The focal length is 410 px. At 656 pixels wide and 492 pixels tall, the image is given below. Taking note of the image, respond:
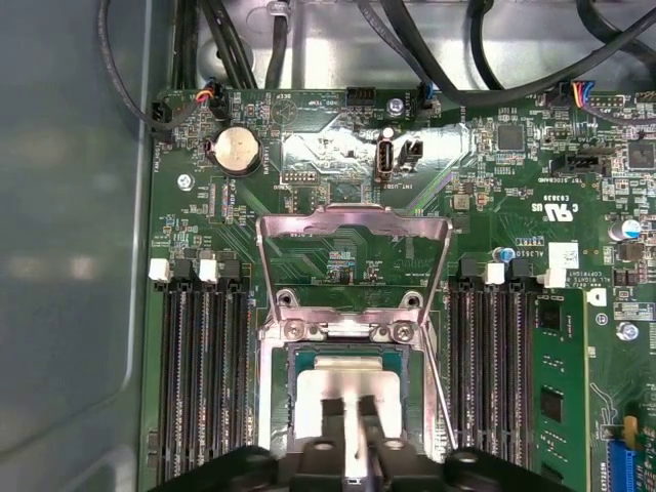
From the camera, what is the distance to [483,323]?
0.173m

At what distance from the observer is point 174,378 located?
176mm

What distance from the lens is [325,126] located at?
18.5 centimetres

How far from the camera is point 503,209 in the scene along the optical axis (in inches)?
7.08

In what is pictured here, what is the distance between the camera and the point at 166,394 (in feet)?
0.577

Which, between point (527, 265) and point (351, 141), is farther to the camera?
point (351, 141)

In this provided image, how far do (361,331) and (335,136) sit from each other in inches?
3.43

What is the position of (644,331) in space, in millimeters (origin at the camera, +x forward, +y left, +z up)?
(174, -138, -35)

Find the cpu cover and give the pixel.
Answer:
(353, 218)

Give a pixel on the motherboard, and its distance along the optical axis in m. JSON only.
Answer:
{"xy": [511, 206], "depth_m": 0.180}

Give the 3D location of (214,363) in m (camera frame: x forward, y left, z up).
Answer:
(0.176, 0.048, -0.049)

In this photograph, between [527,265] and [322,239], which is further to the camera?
[322,239]

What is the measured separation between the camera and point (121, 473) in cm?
16.8

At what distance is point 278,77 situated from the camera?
0.203 meters

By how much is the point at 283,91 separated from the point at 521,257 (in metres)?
0.127

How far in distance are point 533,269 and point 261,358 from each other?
12.5 cm

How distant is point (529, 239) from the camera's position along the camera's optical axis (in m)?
0.178

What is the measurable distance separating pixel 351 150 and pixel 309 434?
123 mm

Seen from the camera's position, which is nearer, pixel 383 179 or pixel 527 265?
pixel 527 265
